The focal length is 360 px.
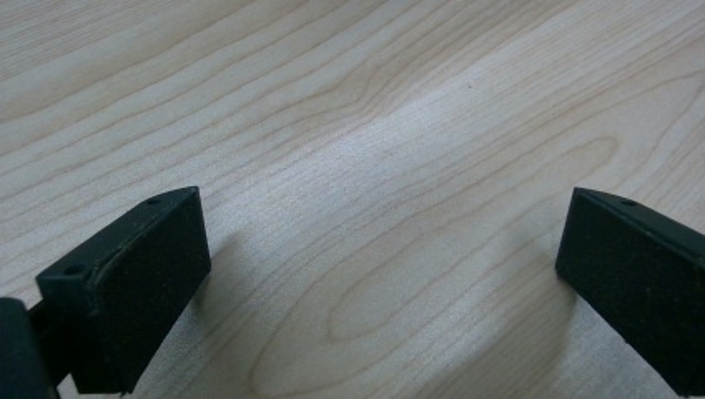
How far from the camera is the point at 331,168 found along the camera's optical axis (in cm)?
10.7

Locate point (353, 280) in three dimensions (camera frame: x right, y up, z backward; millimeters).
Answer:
(0, -21, -94)

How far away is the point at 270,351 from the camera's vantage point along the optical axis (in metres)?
0.09

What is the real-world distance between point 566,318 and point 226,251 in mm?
89

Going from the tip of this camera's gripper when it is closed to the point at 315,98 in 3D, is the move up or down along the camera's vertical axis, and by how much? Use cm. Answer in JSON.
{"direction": "up", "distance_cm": 3.5}

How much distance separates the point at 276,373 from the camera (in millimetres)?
85

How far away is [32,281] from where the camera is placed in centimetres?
9.3

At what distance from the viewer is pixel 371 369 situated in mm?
85

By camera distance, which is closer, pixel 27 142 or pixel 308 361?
pixel 308 361

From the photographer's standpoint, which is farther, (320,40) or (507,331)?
(320,40)

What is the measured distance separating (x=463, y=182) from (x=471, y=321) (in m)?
0.04

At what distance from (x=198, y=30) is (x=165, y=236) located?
0.309 ft

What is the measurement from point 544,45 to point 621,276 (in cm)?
9.3

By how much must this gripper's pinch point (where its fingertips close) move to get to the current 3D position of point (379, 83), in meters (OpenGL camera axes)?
(-0.001, 0.040, -0.008)

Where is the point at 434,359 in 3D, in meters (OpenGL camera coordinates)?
(0.020, -0.038, -0.086)

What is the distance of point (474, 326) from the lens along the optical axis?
89mm

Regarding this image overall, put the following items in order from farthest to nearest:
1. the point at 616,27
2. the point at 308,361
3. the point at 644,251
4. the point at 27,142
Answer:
the point at 616,27 > the point at 27,142 > the point at 308,361 > the point at 644,251

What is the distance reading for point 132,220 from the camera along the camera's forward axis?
6.7cm

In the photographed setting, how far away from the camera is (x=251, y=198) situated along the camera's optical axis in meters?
0.10

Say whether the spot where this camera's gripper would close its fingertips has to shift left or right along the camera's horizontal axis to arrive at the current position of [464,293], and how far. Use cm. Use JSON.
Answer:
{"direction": "right", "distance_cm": 1.9}

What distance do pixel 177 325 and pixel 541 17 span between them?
158 millimetres

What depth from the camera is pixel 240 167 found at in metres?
0.11

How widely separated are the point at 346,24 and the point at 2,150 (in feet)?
0.39

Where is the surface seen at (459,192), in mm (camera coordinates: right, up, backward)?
(31, 2, -104)

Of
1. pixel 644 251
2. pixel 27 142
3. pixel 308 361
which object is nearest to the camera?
pixel 644 251

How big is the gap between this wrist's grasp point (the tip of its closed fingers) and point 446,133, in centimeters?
3.0
